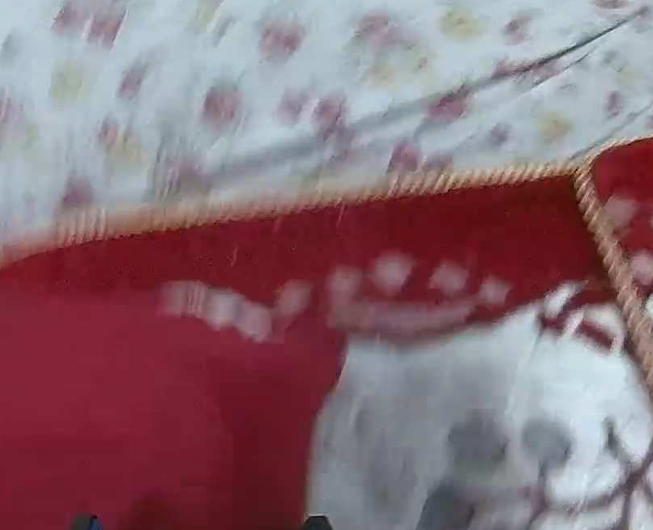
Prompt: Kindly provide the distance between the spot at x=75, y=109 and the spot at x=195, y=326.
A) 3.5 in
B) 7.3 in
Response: B

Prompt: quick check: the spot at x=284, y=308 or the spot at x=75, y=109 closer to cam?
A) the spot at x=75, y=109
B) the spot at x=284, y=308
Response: B

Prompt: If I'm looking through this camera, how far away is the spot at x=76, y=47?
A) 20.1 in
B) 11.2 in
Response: B

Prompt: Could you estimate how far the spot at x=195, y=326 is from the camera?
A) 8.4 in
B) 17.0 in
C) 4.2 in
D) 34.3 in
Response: A

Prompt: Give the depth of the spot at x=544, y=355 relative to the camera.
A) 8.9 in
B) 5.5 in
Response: A

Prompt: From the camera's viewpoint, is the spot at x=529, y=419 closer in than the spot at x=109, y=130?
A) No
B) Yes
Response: B

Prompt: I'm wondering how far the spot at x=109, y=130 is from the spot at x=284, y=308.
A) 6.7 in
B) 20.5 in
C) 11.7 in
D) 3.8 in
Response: A

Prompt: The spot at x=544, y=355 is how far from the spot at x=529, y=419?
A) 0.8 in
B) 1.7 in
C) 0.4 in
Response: B

